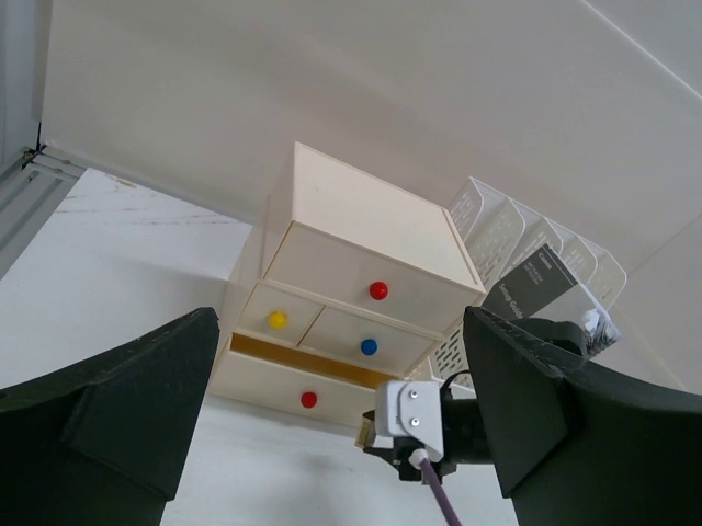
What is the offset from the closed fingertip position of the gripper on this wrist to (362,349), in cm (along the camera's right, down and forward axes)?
(1.5, 7.5, 34.3)

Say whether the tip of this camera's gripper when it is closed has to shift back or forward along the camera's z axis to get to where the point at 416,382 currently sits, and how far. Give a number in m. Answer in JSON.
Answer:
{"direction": "forward", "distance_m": 0.176}

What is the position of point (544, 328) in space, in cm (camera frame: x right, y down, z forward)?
(15.0, 4.7, 33.7)

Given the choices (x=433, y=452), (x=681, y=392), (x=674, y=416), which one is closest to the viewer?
(x=674, y=416)

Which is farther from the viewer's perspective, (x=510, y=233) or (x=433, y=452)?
(x=510, y=233)

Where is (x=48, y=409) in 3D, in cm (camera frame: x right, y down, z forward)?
(-4.9, 2.2, 6.8)

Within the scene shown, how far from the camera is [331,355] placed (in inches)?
19.79

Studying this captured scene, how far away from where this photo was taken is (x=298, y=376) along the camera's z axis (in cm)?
47.7

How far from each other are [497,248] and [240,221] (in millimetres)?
435

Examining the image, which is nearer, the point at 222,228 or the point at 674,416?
the point at 674,416

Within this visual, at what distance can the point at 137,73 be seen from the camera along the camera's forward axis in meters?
0.614

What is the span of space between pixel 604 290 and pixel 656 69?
0.367 meters

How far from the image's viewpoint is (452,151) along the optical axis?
0.742 meters

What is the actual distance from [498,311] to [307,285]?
0.384 metres

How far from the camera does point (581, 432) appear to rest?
7.1 cm

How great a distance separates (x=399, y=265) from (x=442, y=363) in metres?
0.319

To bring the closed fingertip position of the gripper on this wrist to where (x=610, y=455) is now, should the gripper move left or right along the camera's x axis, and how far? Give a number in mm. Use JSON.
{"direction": "right", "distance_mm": 44}

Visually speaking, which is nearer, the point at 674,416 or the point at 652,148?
the point at 674,416

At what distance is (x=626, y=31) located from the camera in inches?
25.54

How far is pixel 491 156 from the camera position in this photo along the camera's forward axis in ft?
2.481

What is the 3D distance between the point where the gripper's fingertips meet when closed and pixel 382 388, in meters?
0.198

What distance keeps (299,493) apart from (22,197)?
0.527 metres

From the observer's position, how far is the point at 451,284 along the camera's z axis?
44.8 centimetres

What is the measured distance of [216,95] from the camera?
2.111 feet

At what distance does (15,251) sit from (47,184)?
152 millimetres

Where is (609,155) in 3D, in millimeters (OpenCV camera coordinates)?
(467, -209, 778)

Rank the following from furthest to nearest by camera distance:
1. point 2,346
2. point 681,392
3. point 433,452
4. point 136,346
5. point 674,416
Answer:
point 2,346
point 433,452
point 136,346
point 681,392
point 674,416
